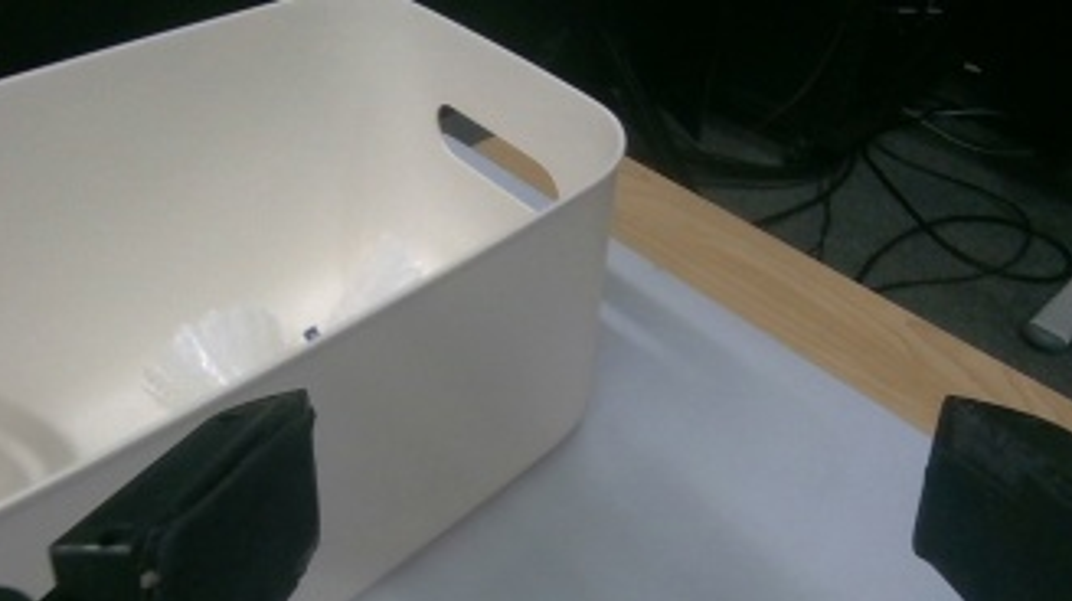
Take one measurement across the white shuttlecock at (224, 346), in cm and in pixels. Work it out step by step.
Actual size: about 7.0 cm
Edge pixels: (145, 387), (276, 321)
Apparent size = sqrt((276 - 145)^2 + (387 - 321)^2) = 147 px
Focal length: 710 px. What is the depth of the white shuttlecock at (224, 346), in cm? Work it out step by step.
Distance from the camera = focal length * actual size / apparent size = 710 * 7.0 / 147 = 33.8 cm
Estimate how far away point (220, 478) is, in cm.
7.0
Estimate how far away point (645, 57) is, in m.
1.463
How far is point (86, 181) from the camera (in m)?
0.285
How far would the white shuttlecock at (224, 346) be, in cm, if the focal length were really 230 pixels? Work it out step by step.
Distance from the camera = focal length * actual size / apparent size = 230 * 7.0 / 147 = 11.0 cm
